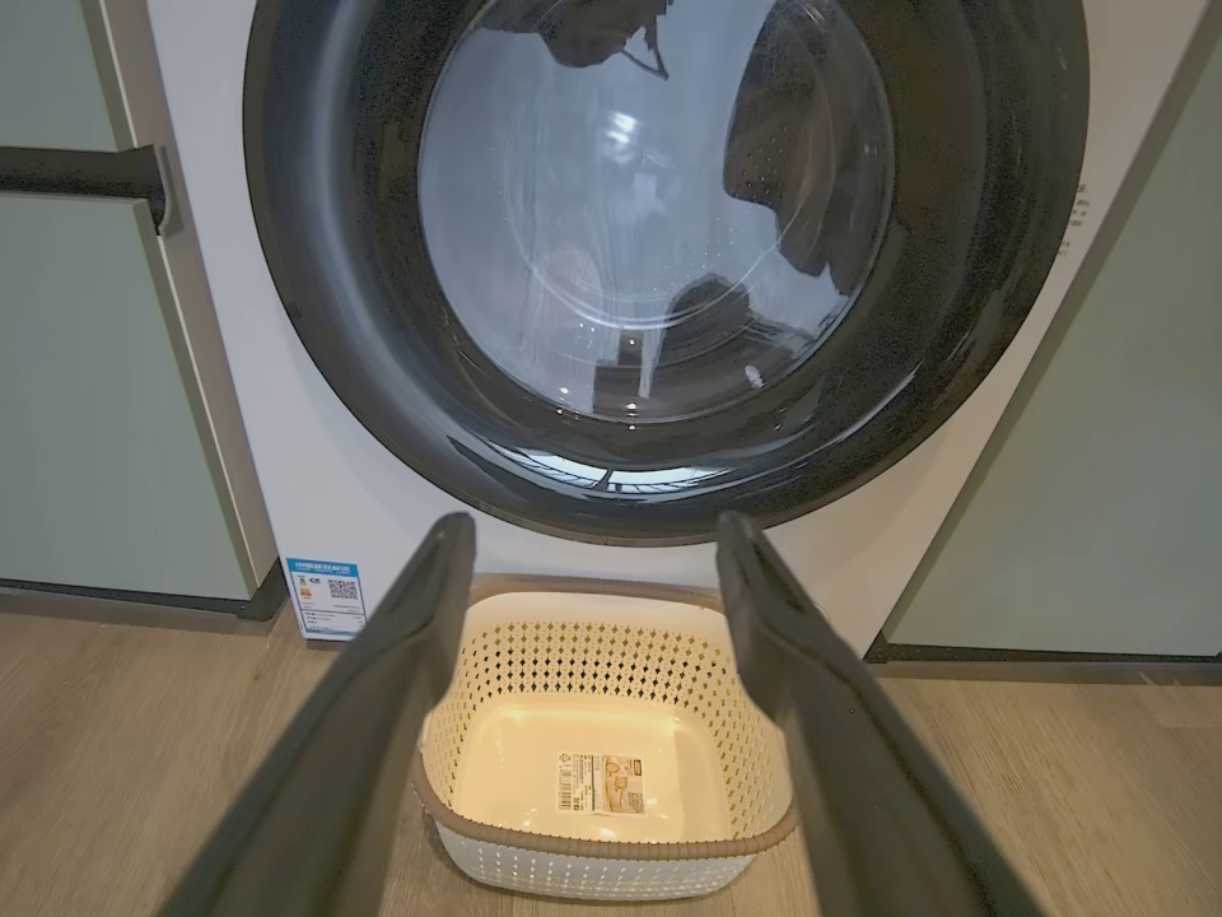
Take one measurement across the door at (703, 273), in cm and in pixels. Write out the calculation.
Actual span ≈ 46.8 cm
Endpoints: (271, 273), (1048, 273)
Span in the image = 1048 - 271 = 777 px
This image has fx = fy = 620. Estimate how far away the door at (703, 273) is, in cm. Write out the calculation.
Distance from the camera = focal length · actual span / span in the image = 620 · 46.8 / 777 = 37.3 cm
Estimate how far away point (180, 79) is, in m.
0.35
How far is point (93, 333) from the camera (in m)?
0.44
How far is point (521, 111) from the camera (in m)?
0.37
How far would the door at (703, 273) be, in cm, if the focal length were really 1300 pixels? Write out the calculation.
Distance from the camera = focal length · actual span / span in the image = 1300 · 46.8 / 777 = 78.3 cm
